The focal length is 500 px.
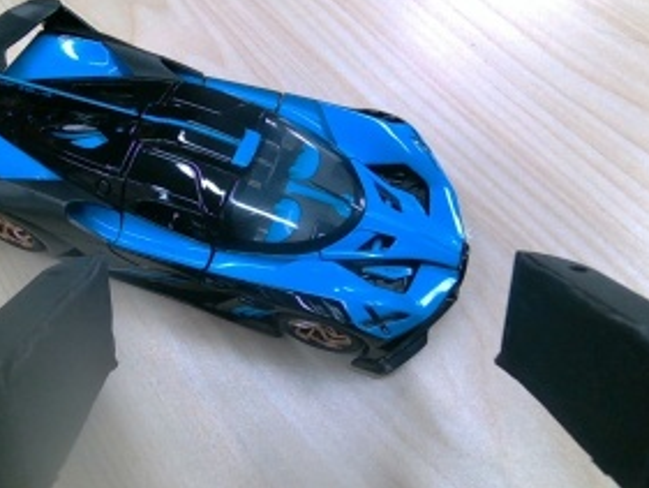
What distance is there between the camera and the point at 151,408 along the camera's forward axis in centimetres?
12.2

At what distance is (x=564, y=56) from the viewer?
0.207m

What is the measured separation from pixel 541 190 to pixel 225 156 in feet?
0.354

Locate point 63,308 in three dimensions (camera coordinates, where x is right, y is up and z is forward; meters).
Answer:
(-0.039, -0.010, 0.070)

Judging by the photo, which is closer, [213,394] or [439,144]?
[213,394]

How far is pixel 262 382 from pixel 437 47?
14.6 centimetres

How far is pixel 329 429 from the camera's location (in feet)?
0.413

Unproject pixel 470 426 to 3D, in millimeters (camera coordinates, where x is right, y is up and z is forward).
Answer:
(36, -46, 132)

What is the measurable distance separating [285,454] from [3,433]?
76mm

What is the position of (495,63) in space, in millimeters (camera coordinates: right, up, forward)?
(64, 69, 200)

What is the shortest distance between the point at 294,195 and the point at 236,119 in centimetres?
2.4

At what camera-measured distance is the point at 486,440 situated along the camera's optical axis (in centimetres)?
13.1

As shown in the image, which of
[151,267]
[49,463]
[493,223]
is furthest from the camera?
[493,223]

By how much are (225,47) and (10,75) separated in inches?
3.11

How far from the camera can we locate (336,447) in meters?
0.124

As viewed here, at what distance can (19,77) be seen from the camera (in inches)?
5.21

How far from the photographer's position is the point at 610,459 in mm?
77

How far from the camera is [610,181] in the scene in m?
0.178

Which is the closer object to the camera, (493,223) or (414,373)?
(414,373)

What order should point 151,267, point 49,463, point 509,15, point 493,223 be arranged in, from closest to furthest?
point 49,463 < point 151,267 < point 493,223 < point 509,15

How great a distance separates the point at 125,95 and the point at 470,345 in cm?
11.4

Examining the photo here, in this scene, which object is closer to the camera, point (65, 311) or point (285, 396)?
point (65, 311)

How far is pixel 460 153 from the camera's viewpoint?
176 millimetres
